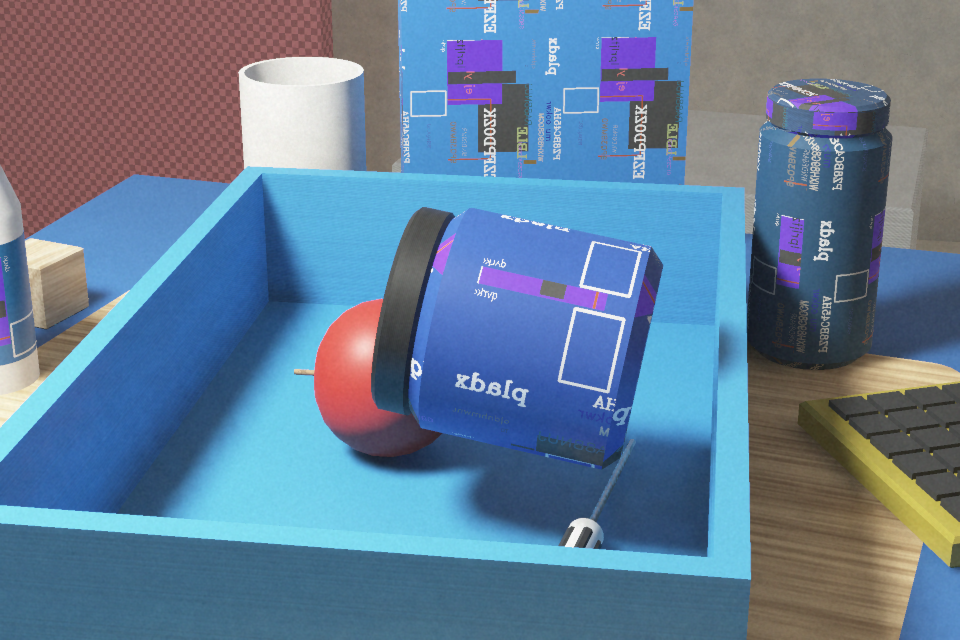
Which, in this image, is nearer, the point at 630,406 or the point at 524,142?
the point at 630,406

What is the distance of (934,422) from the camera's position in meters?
0.705

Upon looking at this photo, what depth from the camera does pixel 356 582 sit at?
497 mm

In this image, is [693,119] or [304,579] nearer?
[304,579]

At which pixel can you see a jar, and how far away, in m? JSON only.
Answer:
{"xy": [818, 222], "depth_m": 0.764}

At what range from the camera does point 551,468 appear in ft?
2.283

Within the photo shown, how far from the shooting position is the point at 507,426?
1.972 feet

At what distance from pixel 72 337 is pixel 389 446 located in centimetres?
23.5

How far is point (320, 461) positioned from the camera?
702 mm

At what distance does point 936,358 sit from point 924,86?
289.1 centimetres

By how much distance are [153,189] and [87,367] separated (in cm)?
46.4

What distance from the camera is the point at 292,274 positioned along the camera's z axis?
86.7 cm

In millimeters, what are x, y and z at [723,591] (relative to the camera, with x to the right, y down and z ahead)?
(72, 80, 480)

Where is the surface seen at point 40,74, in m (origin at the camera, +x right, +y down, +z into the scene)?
(-0.766, -0.428, 2.830)

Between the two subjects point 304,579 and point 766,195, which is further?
point 766,195

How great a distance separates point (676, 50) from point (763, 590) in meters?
0.378

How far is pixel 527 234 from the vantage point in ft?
1.988

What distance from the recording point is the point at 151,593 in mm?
509
